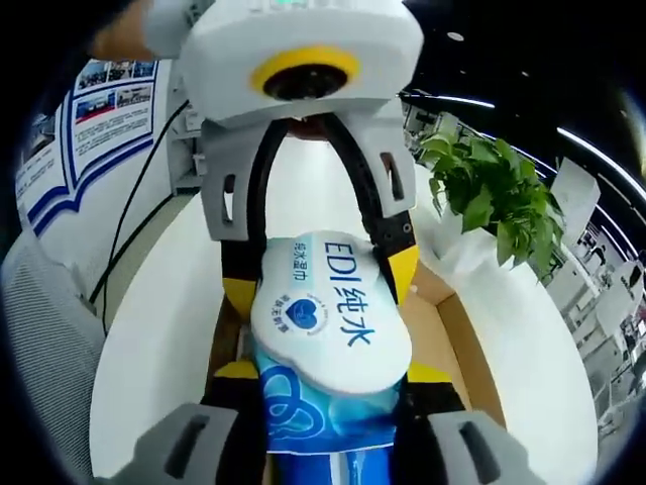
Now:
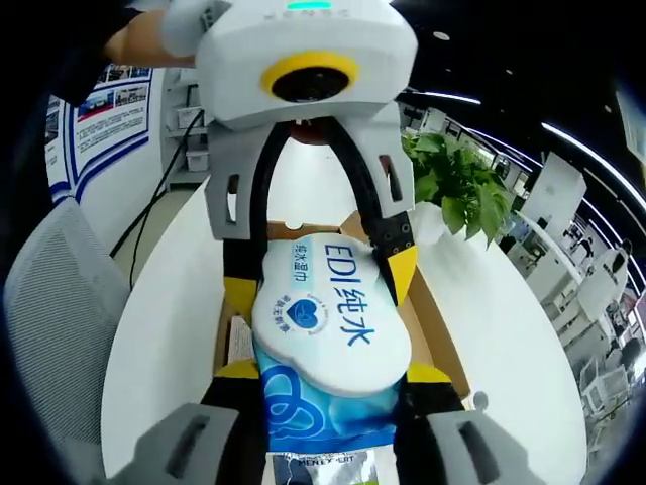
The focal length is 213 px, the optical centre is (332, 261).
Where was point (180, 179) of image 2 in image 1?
[187, 183]
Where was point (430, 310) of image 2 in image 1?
[481, 376]
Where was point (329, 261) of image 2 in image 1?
moved
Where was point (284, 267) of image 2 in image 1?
moved
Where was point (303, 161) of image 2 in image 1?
[316, 166]
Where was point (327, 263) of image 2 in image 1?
moved
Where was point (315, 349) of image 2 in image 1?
moved
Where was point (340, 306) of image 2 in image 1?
moved
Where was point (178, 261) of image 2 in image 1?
[155, 303]
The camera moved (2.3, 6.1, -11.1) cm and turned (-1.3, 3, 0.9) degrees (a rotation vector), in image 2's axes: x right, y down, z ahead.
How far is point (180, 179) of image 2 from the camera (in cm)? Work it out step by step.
Match in image 1: (187, 183)
Lens distortion: too large to triangulate
Depth by eye ≈ 178.7 cm
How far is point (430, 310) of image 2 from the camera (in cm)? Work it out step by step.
Match in image 1: (481, 376)
Lens distortion: too large to triangulate
Depth by eye ≈ 32.3 cm
